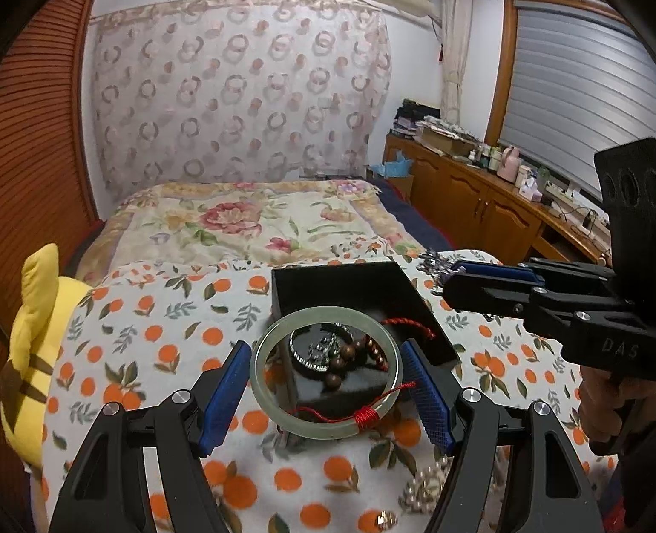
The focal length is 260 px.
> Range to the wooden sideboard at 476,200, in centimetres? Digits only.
137.7
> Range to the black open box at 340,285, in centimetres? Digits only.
26.0
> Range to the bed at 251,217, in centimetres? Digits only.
101.6
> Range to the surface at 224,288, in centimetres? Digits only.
28.6
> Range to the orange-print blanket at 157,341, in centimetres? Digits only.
21.2
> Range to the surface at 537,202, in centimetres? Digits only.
113.2
